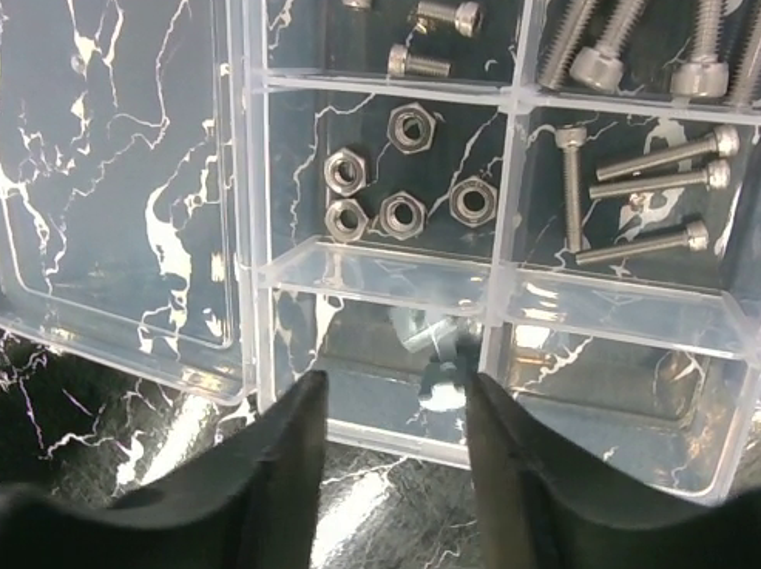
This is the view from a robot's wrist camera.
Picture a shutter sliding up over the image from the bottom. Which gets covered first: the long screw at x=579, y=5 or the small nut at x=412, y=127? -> the small nut
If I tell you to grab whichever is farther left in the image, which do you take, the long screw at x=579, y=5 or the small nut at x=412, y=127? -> the small nut
